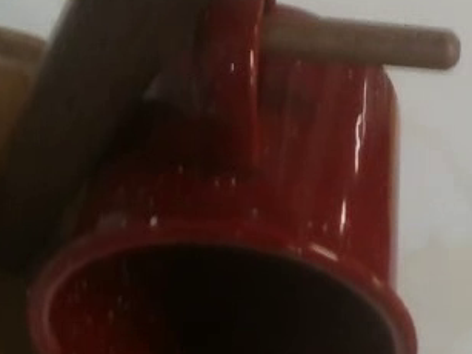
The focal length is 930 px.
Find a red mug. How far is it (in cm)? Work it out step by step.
Pixel: (232, 245)
Opposite edges: (130, 149), (414, 331)
Size in pixels = √((414 − 130)² + (331 − 149)²) = 337 px
Physical size ≈ 8.3 cm
Depth = focal length × physical size ÷ size in pixels = 930 × 8.3 ÷ 337 = 22.9 cm
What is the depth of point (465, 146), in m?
0.457
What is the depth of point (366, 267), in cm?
21.8
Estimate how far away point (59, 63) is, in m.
0.213
